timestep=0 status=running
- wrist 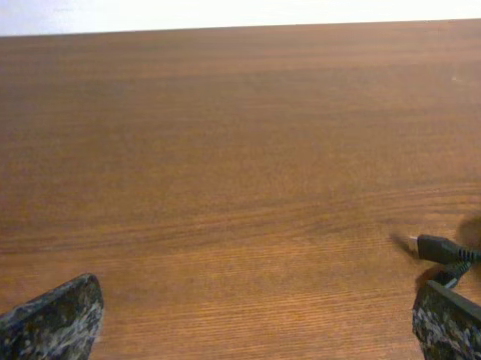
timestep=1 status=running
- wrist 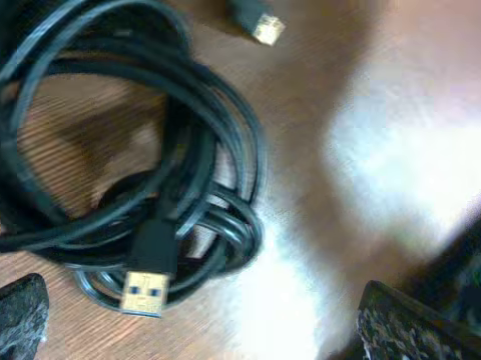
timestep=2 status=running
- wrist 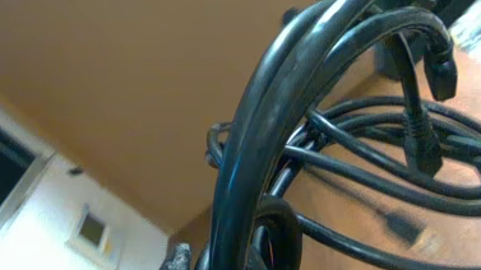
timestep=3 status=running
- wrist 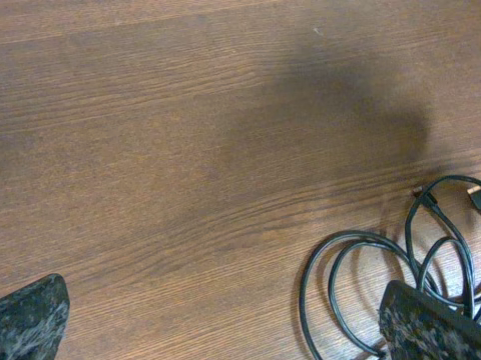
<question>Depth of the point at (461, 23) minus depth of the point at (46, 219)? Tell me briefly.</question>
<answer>15.5 cm farther.</answer>
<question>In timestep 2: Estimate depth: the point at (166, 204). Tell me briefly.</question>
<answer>About 109.0 cm.</answer>
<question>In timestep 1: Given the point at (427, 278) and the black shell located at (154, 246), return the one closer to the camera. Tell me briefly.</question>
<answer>Going with the black shell located at (154, 246).</answer>
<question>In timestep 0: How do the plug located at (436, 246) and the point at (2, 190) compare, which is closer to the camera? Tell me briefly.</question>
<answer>The plug located at (436, 246) is nearer.</answer>
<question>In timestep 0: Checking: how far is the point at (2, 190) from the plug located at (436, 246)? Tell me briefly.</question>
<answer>Best guess: 40.6 cm.</answer>
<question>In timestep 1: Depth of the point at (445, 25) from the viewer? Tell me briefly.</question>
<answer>Its depth is about 25.1 cm.</answer>
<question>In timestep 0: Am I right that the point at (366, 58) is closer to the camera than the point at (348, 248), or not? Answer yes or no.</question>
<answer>No.</answer>
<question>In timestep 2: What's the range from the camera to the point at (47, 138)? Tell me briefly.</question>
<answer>Maybe 97.5 cm.</answer>
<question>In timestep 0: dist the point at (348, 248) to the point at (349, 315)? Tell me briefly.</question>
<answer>My estimate is 5.8 cm.</answer>
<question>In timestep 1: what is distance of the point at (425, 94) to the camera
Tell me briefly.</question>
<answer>25.6 cm from the camera.</answer>
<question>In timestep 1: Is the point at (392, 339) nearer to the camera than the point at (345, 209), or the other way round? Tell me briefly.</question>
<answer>The point at (392, 339) is nearer.</answer>
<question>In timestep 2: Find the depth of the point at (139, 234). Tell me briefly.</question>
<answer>Its depth is about 102.3 cm.</answer>
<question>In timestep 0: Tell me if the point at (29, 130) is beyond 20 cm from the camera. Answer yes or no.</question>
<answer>Yes.</answer>
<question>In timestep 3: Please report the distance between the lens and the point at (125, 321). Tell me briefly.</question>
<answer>I'd say 28.4 cm.</answer>
